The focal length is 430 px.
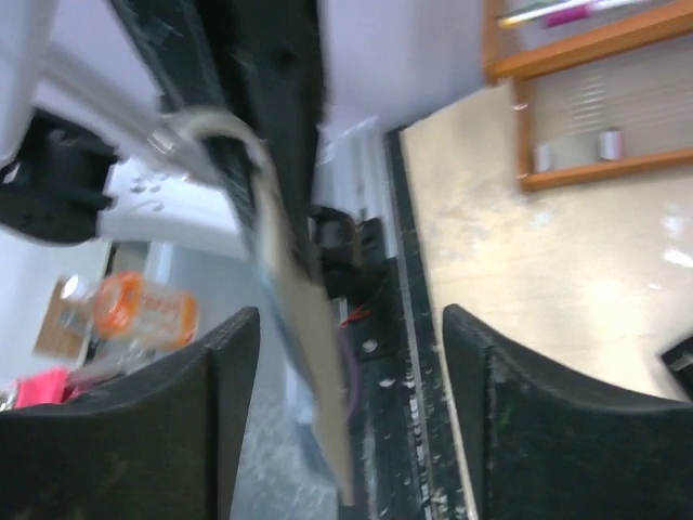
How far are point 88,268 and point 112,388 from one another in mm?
3053

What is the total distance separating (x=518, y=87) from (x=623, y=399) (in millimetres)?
515

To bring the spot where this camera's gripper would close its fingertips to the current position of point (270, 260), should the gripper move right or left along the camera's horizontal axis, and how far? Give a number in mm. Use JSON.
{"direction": "left", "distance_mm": 27}

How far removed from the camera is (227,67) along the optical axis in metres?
0.138

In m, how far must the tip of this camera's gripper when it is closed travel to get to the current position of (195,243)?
0.310

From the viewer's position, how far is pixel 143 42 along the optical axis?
12.8 centimetres

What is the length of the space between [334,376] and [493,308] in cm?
34.1

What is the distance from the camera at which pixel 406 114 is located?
692 mm

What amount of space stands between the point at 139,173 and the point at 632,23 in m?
0.434

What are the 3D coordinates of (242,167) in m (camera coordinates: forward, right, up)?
(0.146, -0.038, 0.034)

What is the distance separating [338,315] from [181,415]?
0.500 meters

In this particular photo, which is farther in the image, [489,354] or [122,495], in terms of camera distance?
[489,354]

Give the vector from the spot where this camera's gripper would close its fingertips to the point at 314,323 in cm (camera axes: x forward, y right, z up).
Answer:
(1.5, -1.4, -0.6)

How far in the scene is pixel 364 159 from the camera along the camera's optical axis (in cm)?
68.2

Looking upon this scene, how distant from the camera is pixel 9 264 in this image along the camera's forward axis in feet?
7.600

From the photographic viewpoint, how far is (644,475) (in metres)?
0.050

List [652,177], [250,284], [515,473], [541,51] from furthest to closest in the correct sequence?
[250,284] > [652,177] > [541,51] > [515,473]

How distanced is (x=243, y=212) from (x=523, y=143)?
0.433 meters

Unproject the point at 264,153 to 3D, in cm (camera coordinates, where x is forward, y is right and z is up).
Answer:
(14.8, -3.1, 3.9)

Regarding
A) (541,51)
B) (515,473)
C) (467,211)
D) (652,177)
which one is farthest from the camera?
(467,211)

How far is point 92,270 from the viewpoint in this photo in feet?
8.772

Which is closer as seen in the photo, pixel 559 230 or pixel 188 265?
pixel 559 230

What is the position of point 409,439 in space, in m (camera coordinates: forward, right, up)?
(0.468, 0.062, -0.191)

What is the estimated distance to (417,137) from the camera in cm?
64.4

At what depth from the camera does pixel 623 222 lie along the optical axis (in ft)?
1.420

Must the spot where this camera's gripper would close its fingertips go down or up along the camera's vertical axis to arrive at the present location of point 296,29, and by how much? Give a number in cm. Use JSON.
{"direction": "up", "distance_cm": 9.1}

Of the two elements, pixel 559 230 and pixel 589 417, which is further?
pixel 559 230
